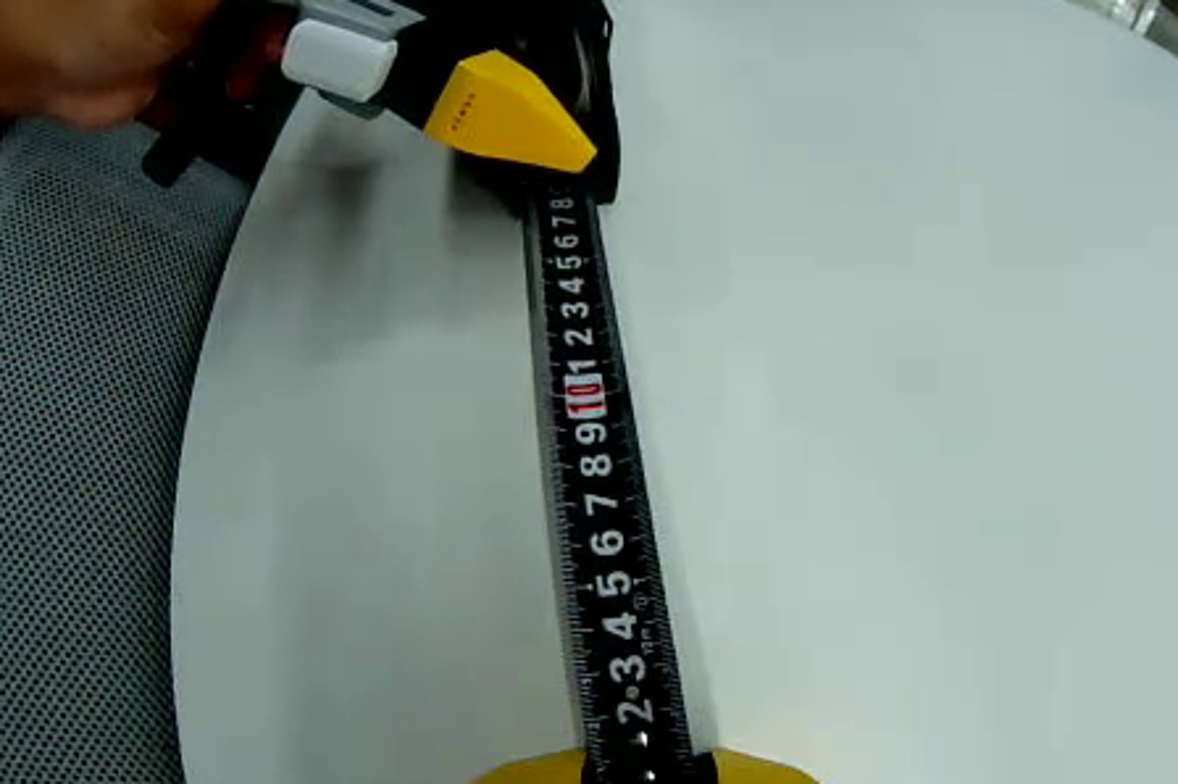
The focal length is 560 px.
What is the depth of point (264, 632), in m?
0.140
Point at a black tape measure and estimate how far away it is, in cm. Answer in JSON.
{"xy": [619, 632], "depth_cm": 11.4}
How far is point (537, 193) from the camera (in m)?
0.171
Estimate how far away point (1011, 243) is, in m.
0.176
